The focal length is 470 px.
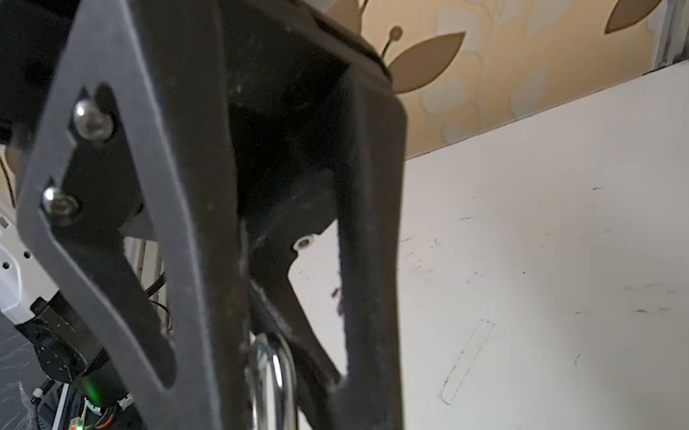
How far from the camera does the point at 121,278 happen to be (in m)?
0.095

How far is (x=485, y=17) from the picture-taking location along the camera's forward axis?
2.319ft

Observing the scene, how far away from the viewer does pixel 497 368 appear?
422 millimetres

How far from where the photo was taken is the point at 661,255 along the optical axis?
0.491 m

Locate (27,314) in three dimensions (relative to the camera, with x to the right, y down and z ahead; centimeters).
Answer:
(-25.9, 7.4, 33.8)

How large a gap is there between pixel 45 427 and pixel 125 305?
0.474 m

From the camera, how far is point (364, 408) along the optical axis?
9.5cm

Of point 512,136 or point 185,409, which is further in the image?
point 512,136

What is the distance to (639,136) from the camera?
0.633m

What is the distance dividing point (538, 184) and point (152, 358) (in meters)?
0.574

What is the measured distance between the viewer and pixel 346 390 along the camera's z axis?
0.323ft

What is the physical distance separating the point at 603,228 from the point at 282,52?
495 millimetres

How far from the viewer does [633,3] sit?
753 mm

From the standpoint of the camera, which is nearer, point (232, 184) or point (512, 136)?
point (232, 184)

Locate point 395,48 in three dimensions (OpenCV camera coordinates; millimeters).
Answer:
(58, -202, 693)

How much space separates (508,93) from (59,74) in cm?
74.8

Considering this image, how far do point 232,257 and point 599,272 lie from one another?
478 mm

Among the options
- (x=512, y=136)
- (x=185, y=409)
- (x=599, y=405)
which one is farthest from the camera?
(x=512, y=136)

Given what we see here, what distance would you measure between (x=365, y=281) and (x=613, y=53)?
2.614ft

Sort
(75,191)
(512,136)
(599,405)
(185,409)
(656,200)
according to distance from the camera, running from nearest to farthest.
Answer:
(185,409) < (75,191) < (599,405) < (656,200) < (512,136)

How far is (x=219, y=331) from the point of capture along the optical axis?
0.231 ft

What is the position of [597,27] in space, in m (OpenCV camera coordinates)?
(0.319, -0.225, 0.756)

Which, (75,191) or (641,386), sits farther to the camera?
(641,386)
